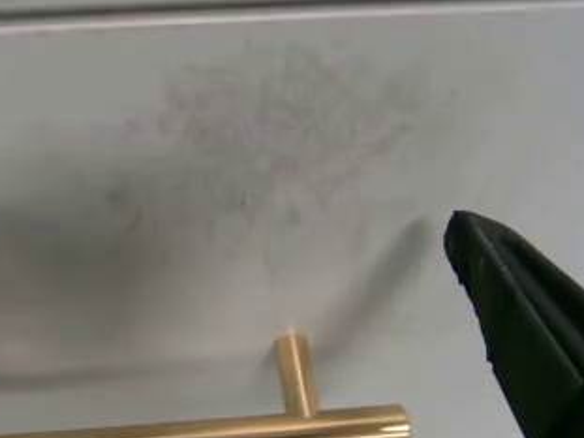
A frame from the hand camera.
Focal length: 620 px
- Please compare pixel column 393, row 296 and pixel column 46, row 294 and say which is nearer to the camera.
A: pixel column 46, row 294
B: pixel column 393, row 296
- A
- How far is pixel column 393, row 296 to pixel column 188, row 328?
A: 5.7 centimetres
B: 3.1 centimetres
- A
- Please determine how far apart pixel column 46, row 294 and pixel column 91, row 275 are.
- 1.3 centimetres.
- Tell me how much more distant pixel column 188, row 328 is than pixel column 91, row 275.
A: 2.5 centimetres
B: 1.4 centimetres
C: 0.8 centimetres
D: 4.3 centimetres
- A
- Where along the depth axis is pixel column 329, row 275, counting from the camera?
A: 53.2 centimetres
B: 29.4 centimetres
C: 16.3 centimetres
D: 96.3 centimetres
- C
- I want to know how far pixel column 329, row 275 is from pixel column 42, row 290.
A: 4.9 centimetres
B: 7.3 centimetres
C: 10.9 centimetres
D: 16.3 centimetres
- B
